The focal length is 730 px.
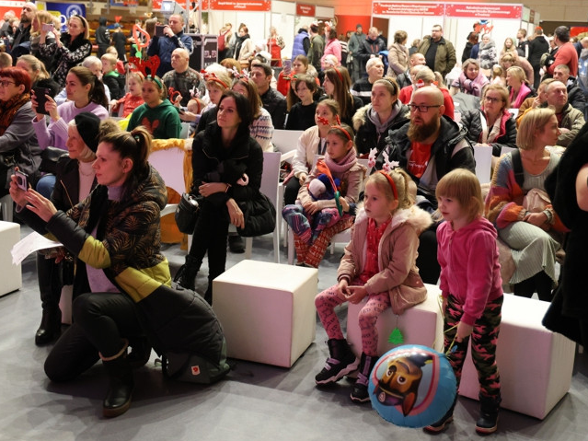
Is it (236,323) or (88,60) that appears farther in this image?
(88,60)

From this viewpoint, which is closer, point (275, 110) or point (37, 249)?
point (37, 249)

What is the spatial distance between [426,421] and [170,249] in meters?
2.90

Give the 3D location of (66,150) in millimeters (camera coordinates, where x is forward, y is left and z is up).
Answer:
(4879, 1547, 476)

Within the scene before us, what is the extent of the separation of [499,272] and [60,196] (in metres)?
2.20

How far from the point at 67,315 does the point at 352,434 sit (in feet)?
5.60

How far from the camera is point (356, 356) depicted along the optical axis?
3374 mm

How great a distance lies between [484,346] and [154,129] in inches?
121

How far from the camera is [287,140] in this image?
5.67 metres

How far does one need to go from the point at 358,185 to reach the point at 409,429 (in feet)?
5.98

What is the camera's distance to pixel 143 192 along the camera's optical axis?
300 cm

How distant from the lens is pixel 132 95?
6012mm

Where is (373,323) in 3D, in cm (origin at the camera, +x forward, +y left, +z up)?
(318, -34, -45)

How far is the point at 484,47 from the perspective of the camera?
36.5 feet

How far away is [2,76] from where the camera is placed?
189 inches

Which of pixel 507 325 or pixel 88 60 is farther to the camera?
pixel 88 60

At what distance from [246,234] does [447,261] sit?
156cm

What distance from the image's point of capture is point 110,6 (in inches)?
743

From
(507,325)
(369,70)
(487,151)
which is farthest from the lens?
(369,70)

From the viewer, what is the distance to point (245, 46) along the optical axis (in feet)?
35.9

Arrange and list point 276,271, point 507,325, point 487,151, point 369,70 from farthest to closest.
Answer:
point 369,70
point 487,151
point 276,271
point 507,325

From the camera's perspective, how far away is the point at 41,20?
7.76 meters

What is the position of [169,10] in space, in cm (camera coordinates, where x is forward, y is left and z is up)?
(1348, 234, 395)
